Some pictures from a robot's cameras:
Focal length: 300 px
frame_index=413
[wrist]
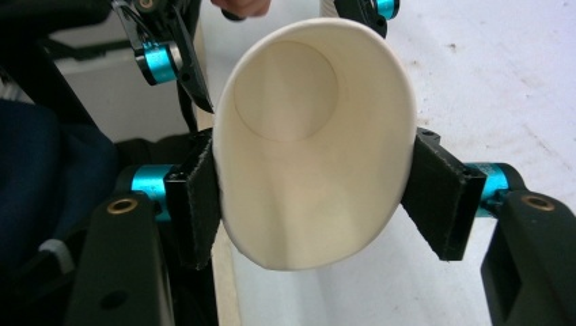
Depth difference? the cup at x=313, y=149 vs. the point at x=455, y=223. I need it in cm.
6.7
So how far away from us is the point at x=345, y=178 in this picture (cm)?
12.1
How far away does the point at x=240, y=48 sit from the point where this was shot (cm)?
33.0
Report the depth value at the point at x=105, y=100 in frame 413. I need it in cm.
112.3
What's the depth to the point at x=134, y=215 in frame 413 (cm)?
6.6
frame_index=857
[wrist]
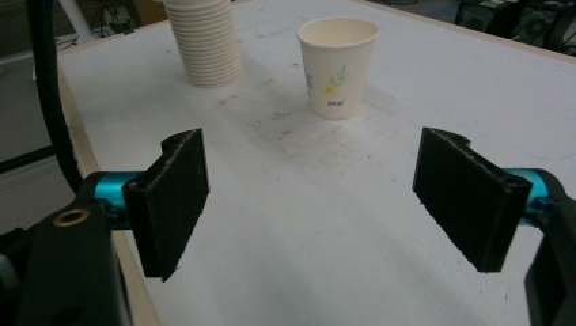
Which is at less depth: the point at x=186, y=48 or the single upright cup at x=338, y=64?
single upright cup at x=338, y=64
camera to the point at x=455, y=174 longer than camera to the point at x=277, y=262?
No
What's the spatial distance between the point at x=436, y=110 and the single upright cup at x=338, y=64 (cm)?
12.4
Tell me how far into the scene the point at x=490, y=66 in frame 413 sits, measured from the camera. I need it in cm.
29.0
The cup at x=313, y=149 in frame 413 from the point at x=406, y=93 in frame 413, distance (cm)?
6.2
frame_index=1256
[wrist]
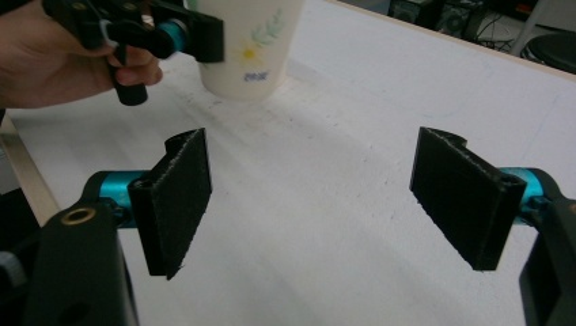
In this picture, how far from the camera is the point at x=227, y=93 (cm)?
32.0
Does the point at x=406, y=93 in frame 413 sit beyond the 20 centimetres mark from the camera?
No
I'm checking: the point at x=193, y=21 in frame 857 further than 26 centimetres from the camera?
Yes
